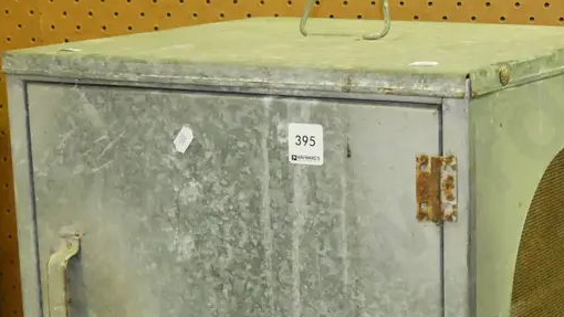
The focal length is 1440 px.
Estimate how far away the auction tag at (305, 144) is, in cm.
90.7
